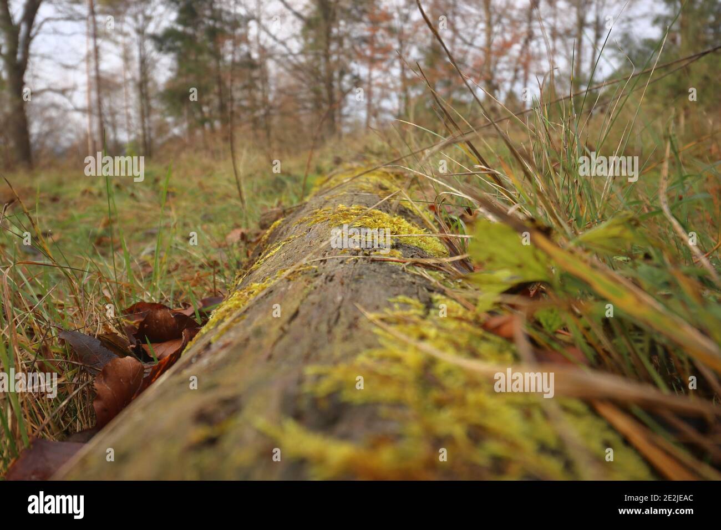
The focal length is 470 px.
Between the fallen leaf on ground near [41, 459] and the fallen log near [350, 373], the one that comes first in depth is the fallen log.
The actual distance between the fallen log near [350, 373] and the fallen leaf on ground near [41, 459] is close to 0.201 m.
